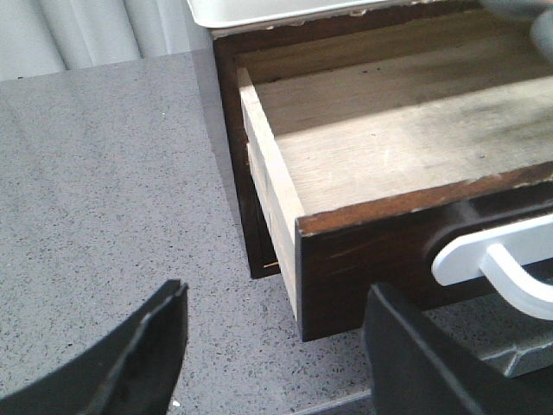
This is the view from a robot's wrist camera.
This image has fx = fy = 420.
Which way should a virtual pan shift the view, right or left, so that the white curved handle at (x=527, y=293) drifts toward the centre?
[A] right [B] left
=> A
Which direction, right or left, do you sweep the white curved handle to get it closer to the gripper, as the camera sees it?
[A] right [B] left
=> B
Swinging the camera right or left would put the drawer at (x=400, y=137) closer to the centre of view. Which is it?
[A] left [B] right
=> B
